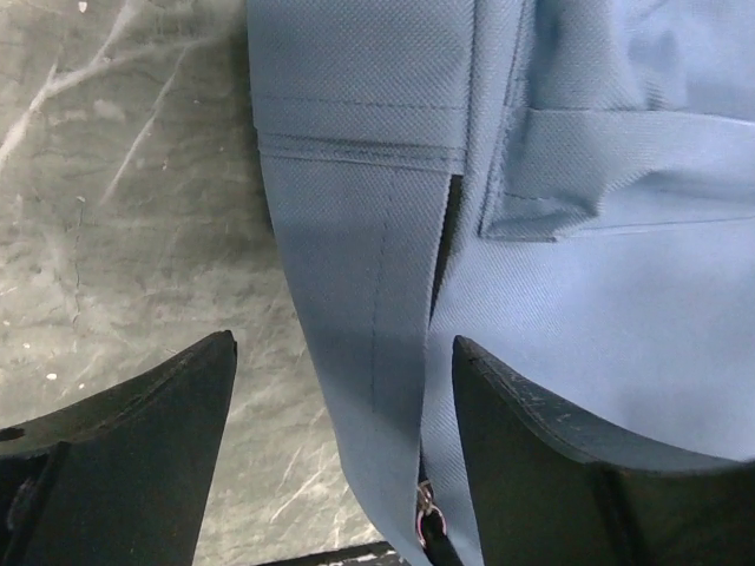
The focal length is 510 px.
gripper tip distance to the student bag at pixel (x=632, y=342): 13.3cm.
